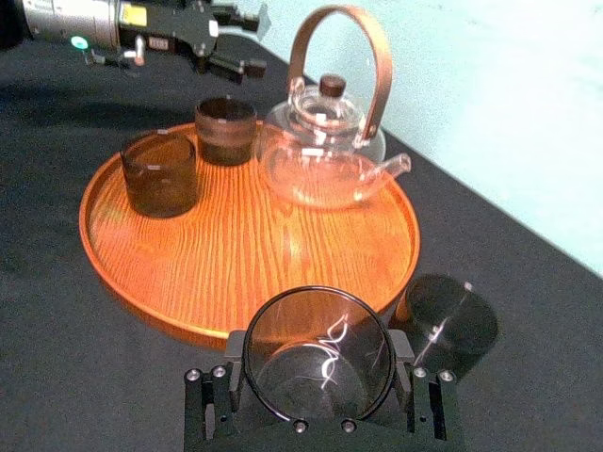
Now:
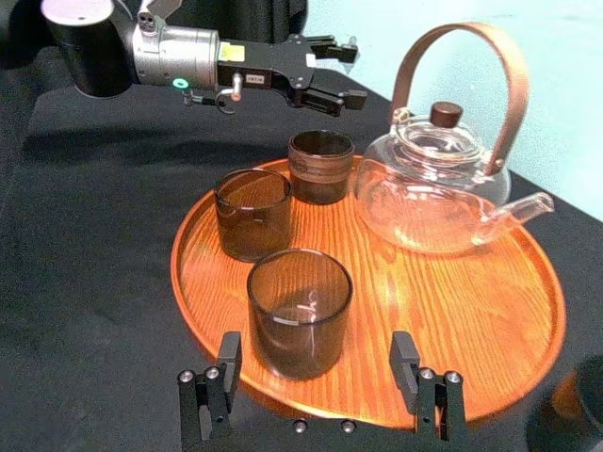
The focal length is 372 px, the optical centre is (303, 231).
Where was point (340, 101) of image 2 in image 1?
[241, 70]
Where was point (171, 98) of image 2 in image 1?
[71, 57]
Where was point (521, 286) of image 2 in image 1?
[392, 233]
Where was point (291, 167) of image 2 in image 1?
[198, 131]
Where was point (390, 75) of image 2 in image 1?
hidden
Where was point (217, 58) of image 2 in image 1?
[118, 20]
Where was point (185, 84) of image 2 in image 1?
[84, 43]
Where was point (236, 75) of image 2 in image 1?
[139, 38]
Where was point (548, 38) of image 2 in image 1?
[425, 22]
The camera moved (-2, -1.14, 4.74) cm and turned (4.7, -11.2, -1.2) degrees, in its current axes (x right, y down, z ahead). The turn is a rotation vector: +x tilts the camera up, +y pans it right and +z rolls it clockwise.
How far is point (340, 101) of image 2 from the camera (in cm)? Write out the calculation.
In image 1: (241, 70)
Lens distortion: small
Without the rotation = (241, 70) rotated by (-4.7, 11.2, 1.2) degrees = (318, 106)
Parallax in x = 318 − 340 = -22 px
Pixels from centre = 318 − 303 = 15 px
Depth = (focal length × move right − pixels from centre × move ahead) / parallax = (372 × (-2) − 15 × 4.74) / (-22) = (-744 − 71.1) / (-22) = -815.1 / (-22) = 37.1 cm
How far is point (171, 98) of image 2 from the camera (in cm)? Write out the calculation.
In image 1: (71, 57)
Lens distortion: small
Without the rotation = (71, 57) rotated by (-4.7, 11.2, 1.2) degrees = (170, 103)
Parallax in y = 103 − 98 = 5 px, too small to triangulate
Depth by eye ≈ 68.1 cm
